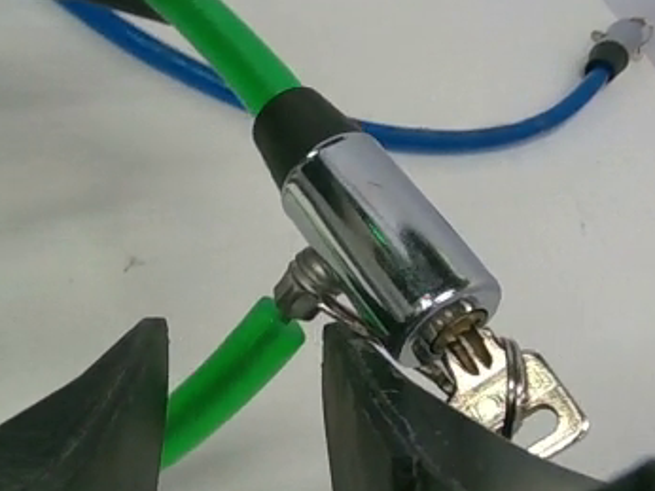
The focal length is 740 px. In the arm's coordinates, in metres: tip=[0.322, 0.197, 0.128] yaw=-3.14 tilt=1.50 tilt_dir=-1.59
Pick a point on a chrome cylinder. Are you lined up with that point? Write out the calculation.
Chrome cylinder: at (411, 275)
Spot straight below the gripper: (233, 353)
Error right in the picture ≈ 0.015 m
Error up in the picture ≈ -0.005 m (measured in the arm's xy plane; from this camera angle, the point appears above the landing spot)
Picture right, in the arm's axes = (cos(yaw), sin(yaw)) = (cos(-3.14), sin(-3.14)) = (-1.000, -0.002)
Picture up, in the arm's axes = (-sin(yaw), cos(yaw)) = (0.002, -1.000)
Move = error right * picture right + error up * picture up = 0.015 * (-1.000, -0.002) + (-0.005) * (0.002, -1.000) = (-0.015, 0.005) m
Target = tip + move = (0.322, 0.197) + (-0.015, 0.005) = (0.307, 0.202) m
Length of the move = sqrt((-0.015)^2 + 0.005^2) = 0.016 m
Lined up (within 0.02 m)? 0.016 < 0.02, so yes
